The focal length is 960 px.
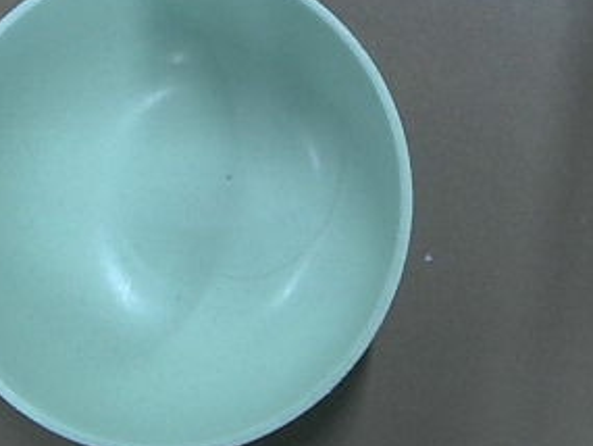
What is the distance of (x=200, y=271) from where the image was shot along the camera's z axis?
0.307m

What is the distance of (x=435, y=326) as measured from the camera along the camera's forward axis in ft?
0.992

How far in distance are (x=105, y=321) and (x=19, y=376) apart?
3.9 cm

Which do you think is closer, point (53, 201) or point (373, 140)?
point (373, 140)

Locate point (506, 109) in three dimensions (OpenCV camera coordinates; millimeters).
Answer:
(66, -35, 299)

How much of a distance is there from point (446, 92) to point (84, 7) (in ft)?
0.375

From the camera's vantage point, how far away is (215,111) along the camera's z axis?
1.002 ft

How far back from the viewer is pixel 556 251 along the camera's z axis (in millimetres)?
297

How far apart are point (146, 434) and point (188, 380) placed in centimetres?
2.9

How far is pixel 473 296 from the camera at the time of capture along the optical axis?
11.84 inches

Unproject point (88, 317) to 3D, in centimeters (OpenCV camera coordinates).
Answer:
(-6.3, 2.9, 29.9)

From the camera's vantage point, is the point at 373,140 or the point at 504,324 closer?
the point at 373,140

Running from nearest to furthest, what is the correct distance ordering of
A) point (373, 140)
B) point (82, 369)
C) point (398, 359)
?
point (373, 140), point (82, 369), point (398, 359)

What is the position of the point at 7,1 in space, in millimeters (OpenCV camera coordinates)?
(-98, -75, 321)

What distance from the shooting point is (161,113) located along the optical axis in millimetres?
307

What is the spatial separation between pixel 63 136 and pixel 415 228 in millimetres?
113

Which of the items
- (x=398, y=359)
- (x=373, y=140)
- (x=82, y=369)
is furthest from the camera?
(x=398, y=359)

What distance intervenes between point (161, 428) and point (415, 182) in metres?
0.107

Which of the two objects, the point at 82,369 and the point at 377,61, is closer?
the point at 82,369

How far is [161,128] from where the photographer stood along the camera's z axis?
0.308m

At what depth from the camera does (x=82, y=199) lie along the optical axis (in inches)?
12.04

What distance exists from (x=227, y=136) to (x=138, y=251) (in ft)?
0.151

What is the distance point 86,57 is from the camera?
0.284m
